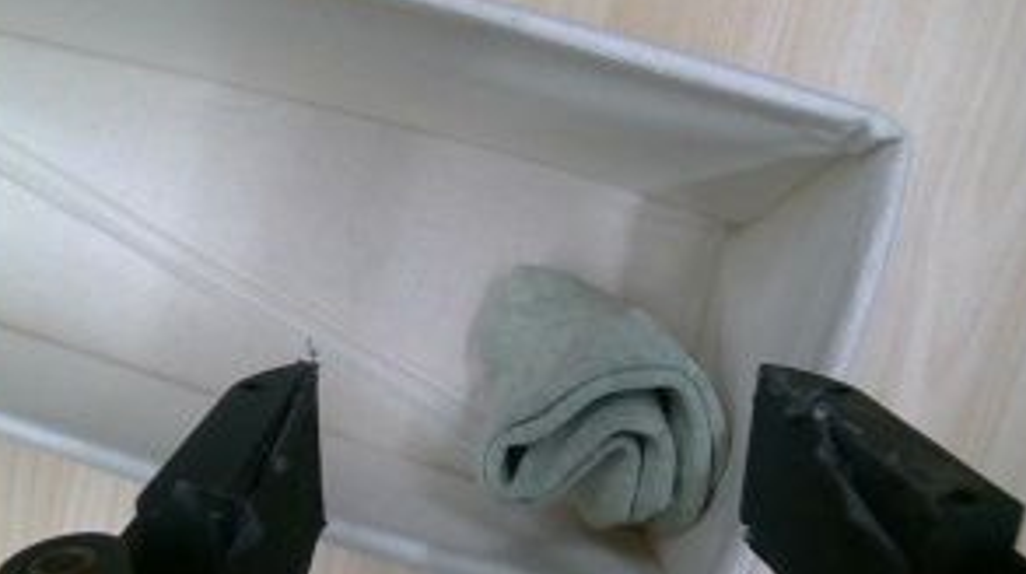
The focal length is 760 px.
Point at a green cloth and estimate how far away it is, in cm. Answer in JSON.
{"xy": [607, 439], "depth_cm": 15.3}
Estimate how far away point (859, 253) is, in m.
0.133
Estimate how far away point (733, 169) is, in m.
0.178
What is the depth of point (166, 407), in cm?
22.5
